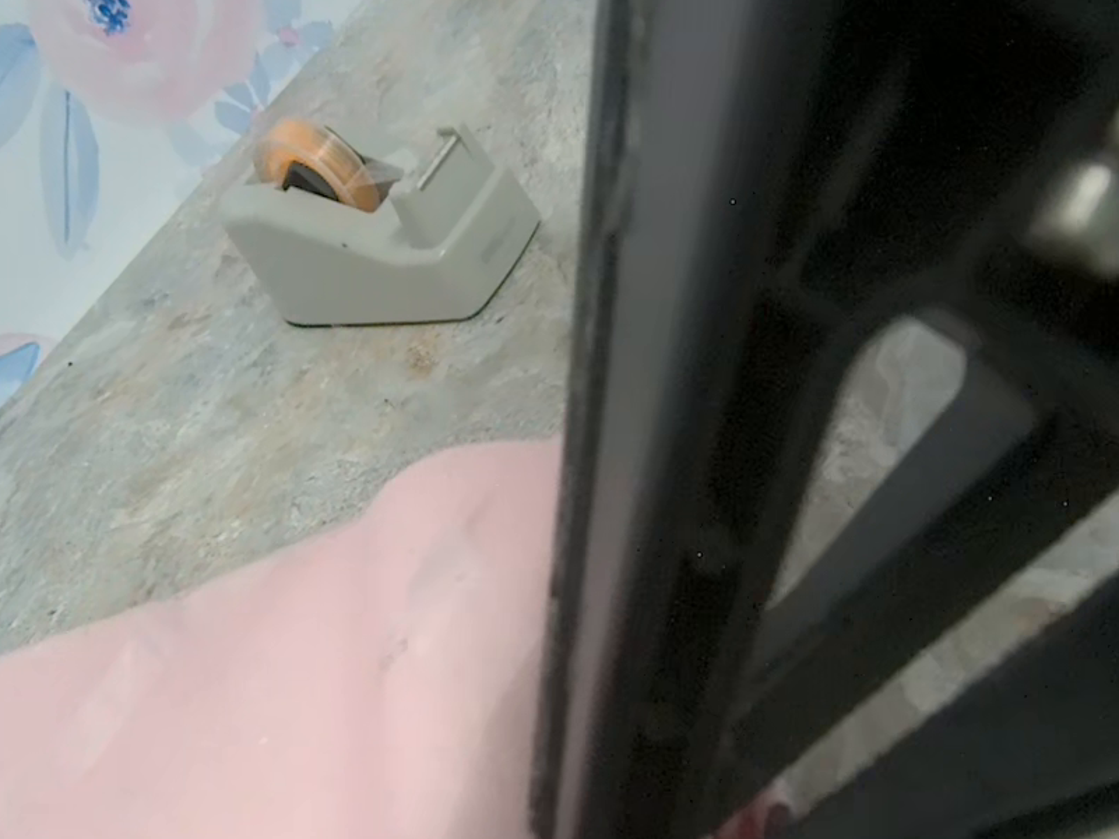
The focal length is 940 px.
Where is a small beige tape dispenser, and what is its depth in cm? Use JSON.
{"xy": [376, 229], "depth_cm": 32.6}
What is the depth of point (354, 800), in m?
0.113
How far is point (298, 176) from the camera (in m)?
0.341
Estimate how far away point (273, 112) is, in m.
0.577
